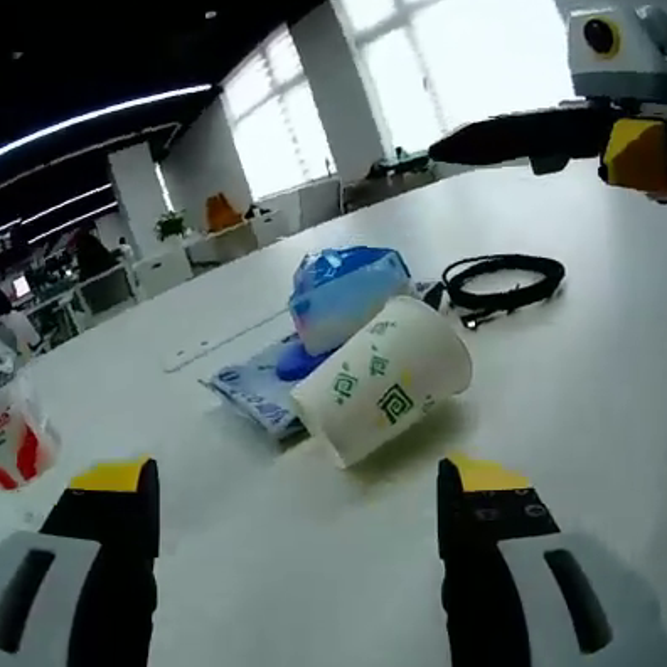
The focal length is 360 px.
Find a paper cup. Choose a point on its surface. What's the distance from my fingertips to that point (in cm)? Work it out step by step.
Where the fingertips would meet: pixel (298, 438), depth ≈ 12.4 cm
Paper cup: pixel (405, 362), depth ≈ 17.1 cm
Forward = object depth − fingertip depth = 17.1 − 12.4 = 4.7 cm
Right of the fingertips ≈ 5.2 cm
Down from the fingertips ≈ -2.0 cm
Distance = √(forward² + right² + down²) = √(4.7² + 5.2² + (-2.0)²) = 7.3 cm
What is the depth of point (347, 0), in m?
2.261
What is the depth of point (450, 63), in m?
1.943
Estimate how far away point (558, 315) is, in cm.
24.3
